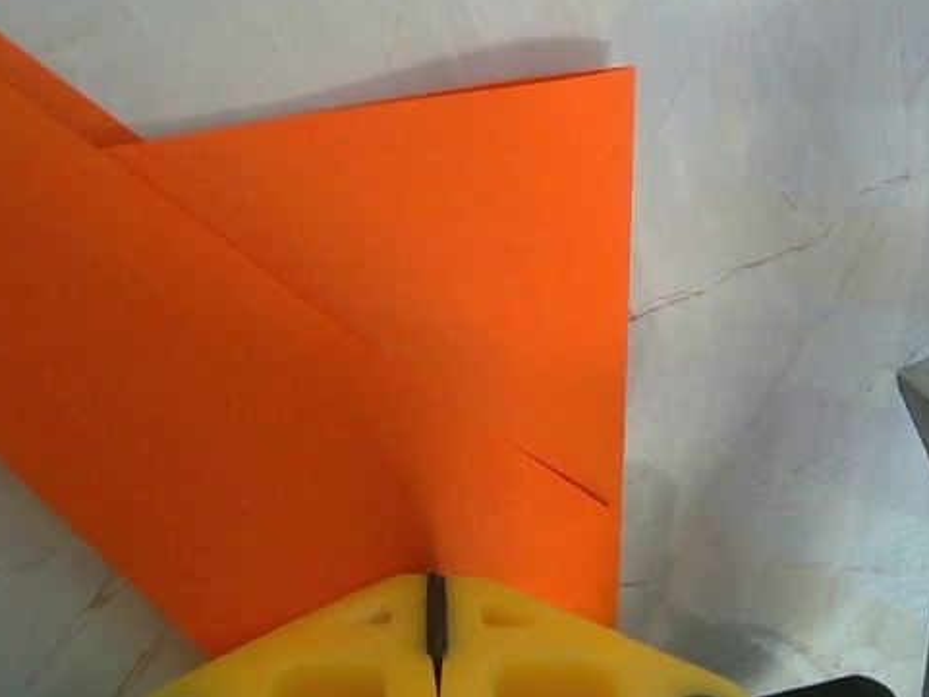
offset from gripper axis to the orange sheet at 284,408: 0.015 m left, then 0.034 m up
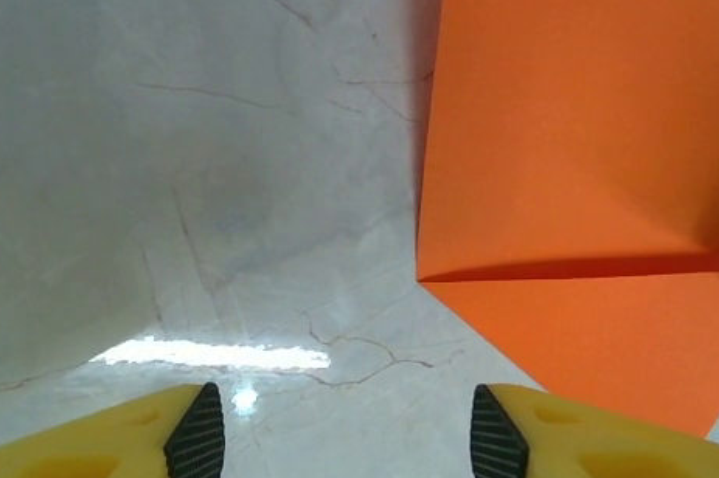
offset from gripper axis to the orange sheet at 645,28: 0.065 m right, then 0.045 m up
